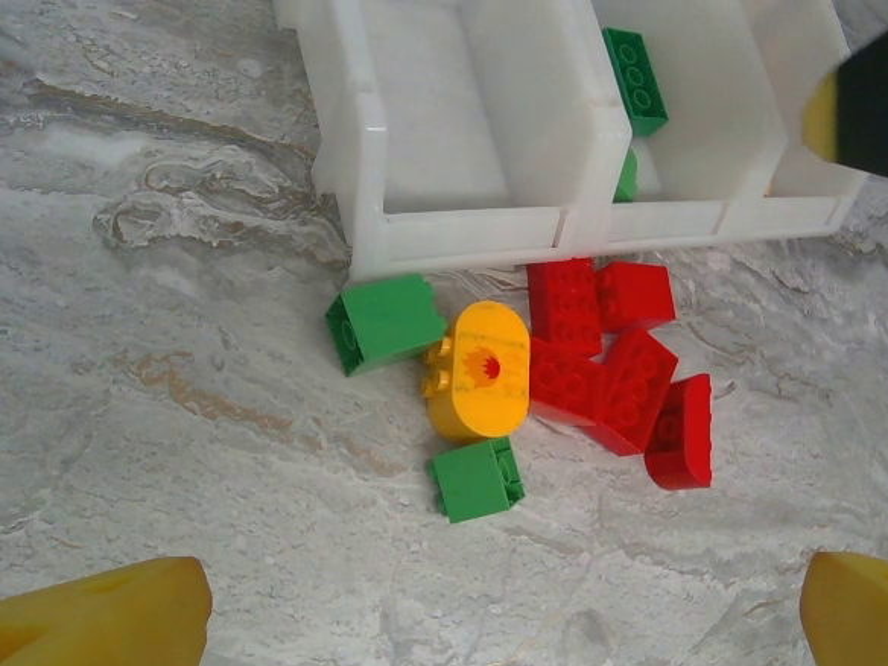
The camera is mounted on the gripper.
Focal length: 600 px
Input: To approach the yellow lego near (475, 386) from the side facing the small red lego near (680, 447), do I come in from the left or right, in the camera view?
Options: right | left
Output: right
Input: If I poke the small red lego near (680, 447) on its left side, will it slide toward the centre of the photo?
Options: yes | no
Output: no
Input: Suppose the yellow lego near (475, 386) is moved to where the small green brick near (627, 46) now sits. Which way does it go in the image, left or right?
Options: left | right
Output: right
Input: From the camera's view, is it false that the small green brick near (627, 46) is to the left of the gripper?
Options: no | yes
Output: yes
